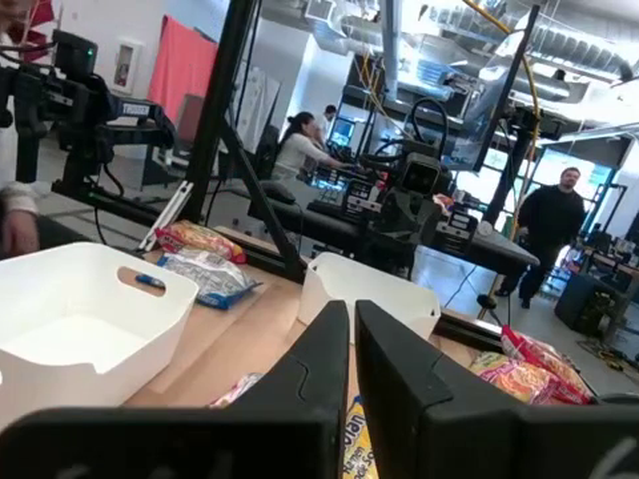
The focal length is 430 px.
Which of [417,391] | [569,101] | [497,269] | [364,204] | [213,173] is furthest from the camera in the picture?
[569,101]

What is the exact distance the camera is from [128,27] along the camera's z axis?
393.5cm

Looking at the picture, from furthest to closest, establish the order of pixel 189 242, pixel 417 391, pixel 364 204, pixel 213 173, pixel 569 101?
pixel 569 101, pixel 213 173, pixel 189 242, pixel 364 204, pixel 417 391

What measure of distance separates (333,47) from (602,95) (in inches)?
110.99

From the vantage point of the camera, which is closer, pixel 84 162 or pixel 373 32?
pixel 84 162

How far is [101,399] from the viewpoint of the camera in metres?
0.306

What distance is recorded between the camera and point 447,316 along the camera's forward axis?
80.8cm

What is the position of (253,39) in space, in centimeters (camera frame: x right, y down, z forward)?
(-11.5, -34.8, 75.0)

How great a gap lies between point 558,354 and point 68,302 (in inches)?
27.14

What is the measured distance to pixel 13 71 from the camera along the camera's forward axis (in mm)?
626

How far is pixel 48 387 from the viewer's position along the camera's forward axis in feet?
0.849

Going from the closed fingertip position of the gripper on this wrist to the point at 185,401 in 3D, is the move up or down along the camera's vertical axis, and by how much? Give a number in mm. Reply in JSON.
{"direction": "down", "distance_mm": 125}

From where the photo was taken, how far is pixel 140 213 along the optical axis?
2.673 ft

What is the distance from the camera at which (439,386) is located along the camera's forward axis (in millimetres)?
63

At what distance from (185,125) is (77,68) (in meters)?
3.381

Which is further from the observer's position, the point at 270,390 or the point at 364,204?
the point at 364,204

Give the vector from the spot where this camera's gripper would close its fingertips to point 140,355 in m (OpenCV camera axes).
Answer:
(-0.149, 0.072, 0.225)

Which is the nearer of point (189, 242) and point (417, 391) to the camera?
point (417, 391)

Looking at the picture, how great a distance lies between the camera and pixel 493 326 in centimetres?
82.1

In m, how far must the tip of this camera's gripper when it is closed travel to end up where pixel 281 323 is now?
0.499

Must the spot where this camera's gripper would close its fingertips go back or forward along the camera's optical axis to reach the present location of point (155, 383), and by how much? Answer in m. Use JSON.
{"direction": "forward", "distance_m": 0.282}

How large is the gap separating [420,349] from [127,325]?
0.428 metres

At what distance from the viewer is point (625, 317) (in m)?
4.088

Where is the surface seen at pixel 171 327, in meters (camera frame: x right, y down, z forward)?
(-0.127, 0.075, 0.365)

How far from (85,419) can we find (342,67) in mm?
5112

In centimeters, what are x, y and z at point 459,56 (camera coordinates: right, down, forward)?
(145.0, -189.4, 449.1)

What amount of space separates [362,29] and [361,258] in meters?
4.500
